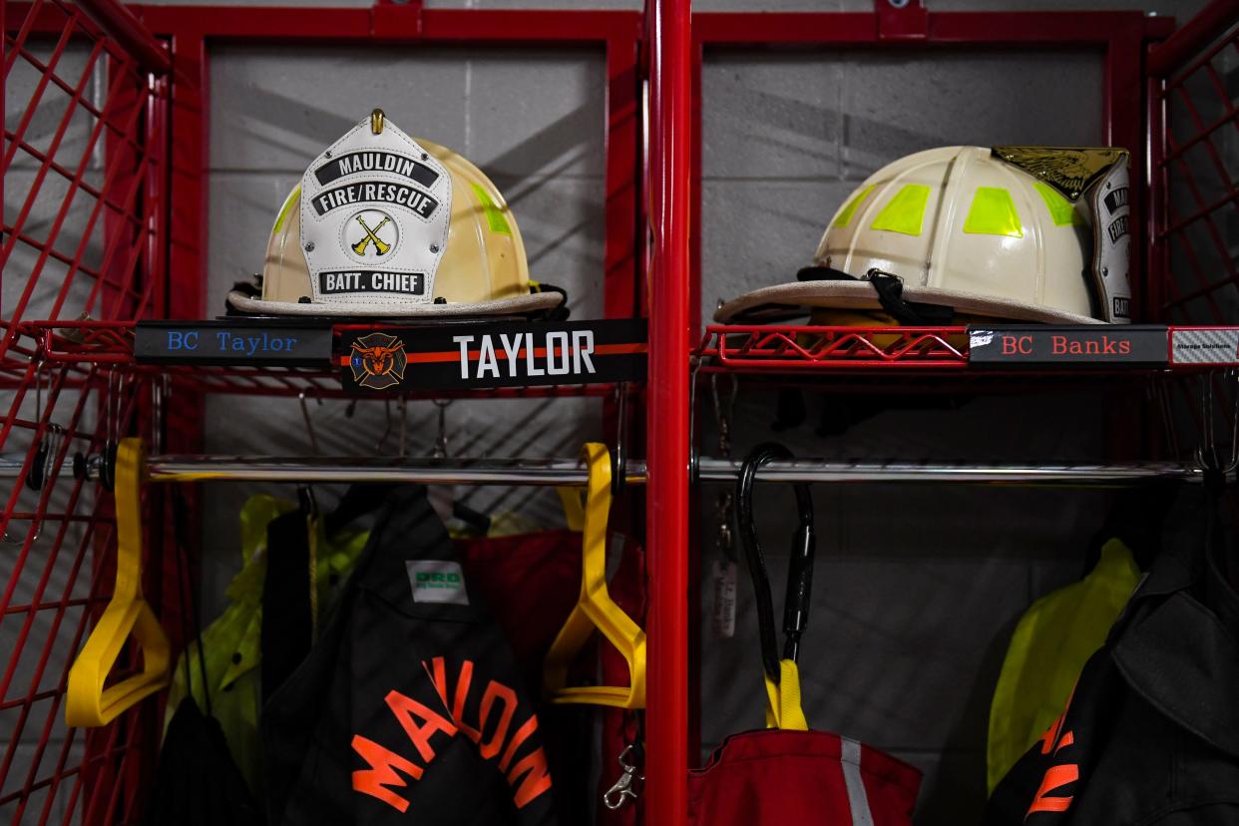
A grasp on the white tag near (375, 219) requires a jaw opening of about 12 cm.
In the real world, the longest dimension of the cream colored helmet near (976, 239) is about 36 cm.
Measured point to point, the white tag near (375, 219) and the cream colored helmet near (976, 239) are 51 cm apart.
